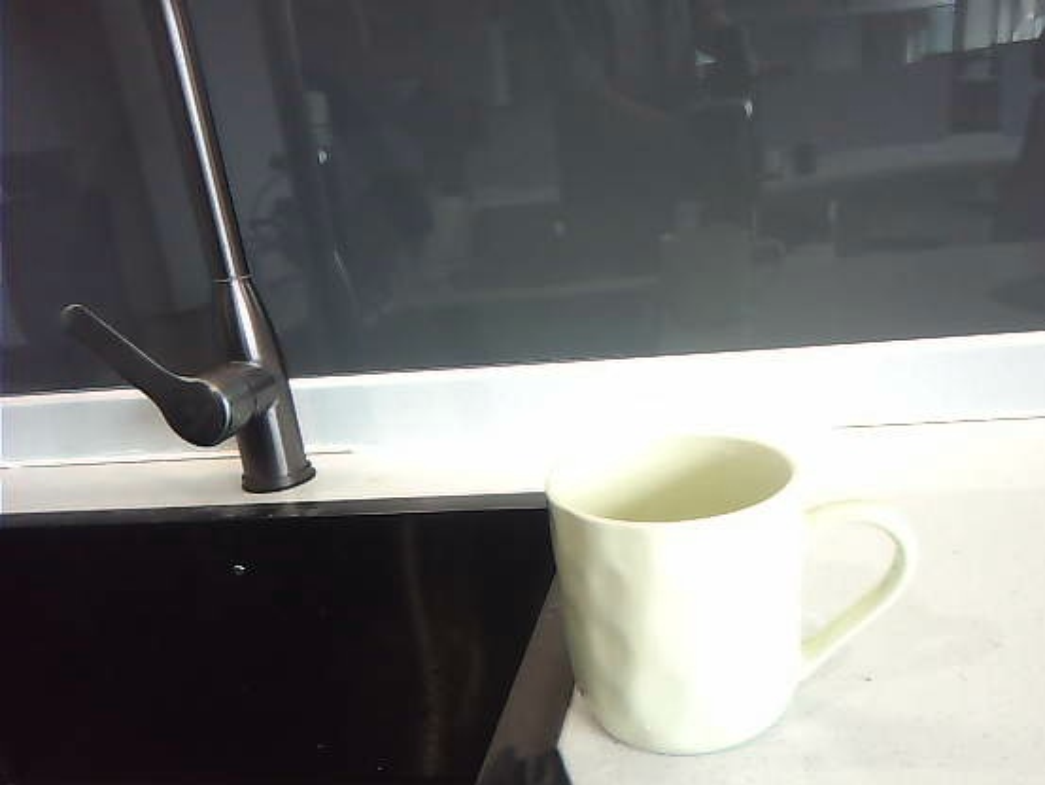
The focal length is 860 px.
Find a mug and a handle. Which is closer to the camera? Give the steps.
Mug: at (683, 534), depth ≈ 26.6 cm
Handle: at (858, 615), depth ≈ 30.7 cm
Depths: 26.6 < 30.7
Closer to the camera: mug
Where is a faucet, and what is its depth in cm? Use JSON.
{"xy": [240, 398], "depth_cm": 53.7}
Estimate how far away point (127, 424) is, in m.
0.67
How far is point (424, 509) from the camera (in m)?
0.52
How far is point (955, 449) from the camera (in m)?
0.54
